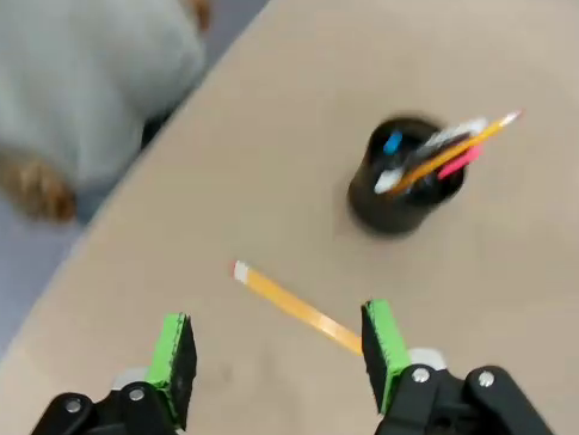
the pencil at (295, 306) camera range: 38.1 cm
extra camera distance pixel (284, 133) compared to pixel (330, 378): 7.1 cm
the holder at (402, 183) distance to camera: 33.1 cm
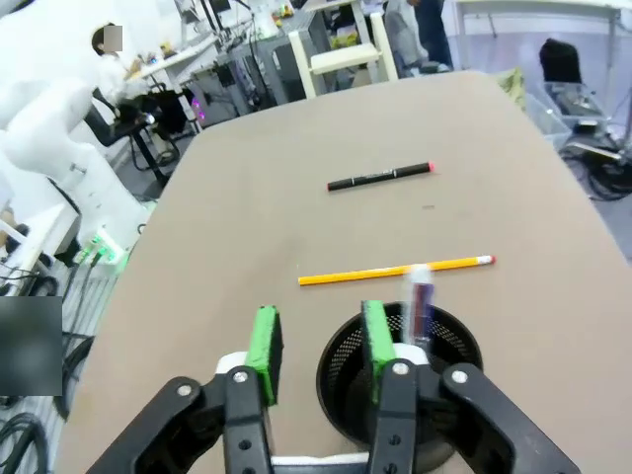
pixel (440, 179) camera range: 39.7 cm
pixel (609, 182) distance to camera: 140.2 cm
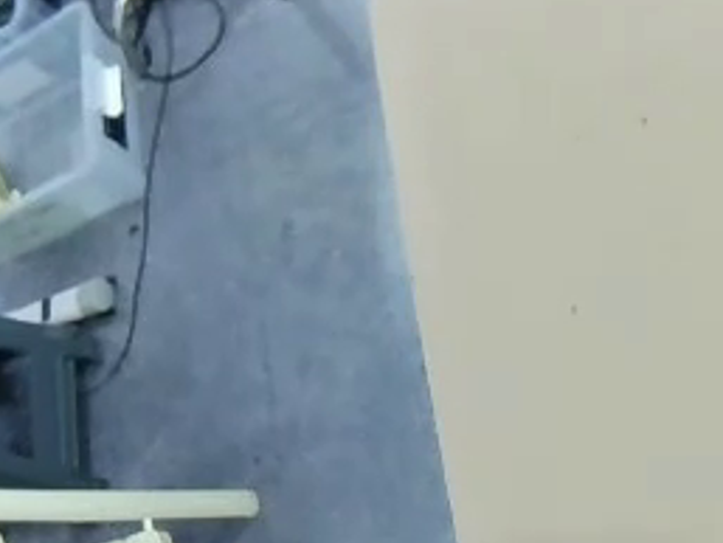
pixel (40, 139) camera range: 199.9 cm
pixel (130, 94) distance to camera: 191.9 cm
